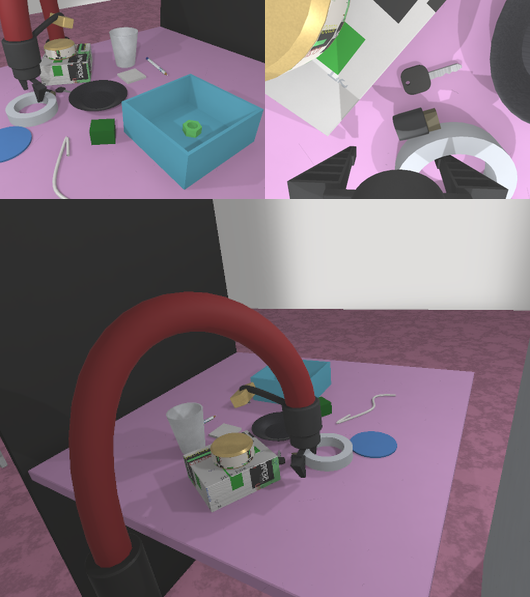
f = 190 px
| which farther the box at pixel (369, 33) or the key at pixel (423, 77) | the key |
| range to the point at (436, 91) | 17 centimeters |
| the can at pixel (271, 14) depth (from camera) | 6 centimeters |
